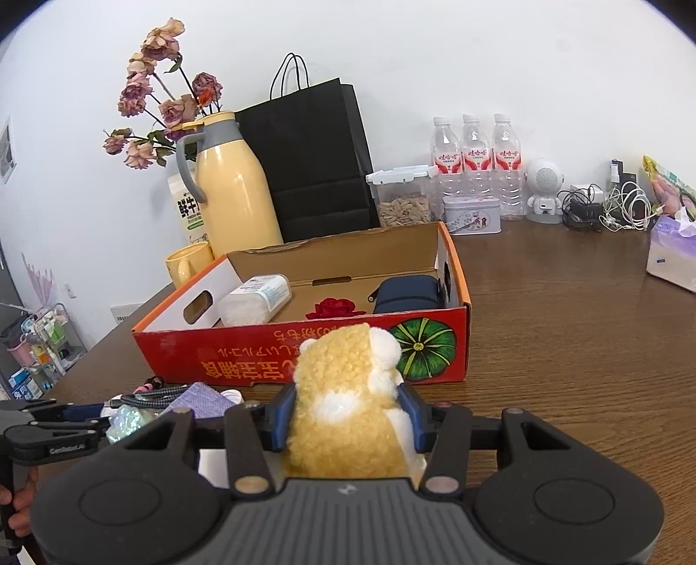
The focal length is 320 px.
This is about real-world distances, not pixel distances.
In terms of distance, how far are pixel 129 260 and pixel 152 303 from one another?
615 millimetres

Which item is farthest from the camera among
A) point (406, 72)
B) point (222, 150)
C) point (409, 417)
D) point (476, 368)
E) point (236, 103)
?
point (236, 103)

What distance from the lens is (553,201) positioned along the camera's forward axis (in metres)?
0.548

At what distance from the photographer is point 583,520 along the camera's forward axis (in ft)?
0.121

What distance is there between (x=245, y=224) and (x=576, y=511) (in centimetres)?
58.3

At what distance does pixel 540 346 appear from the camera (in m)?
0.262

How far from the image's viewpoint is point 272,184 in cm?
63.4

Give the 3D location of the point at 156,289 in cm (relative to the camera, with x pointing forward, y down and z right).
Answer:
(103.1, -8.9, -70.0)

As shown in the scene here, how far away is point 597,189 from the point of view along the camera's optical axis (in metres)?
0.495

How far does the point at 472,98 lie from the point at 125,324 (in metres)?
0.836

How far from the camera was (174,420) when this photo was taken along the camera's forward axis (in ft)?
0.265

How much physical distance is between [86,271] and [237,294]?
50.92 inches

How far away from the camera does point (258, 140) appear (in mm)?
592

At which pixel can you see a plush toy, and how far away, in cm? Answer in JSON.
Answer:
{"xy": [349, 403], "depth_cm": 11.1}

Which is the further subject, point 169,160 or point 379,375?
point 169,160

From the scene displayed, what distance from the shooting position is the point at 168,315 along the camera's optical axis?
347mm

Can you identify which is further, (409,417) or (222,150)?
(222,150)

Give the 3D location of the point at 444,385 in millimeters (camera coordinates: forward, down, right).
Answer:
(251, 58, 77)

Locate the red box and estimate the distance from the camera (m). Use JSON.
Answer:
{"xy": [254, 351], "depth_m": 0.264}
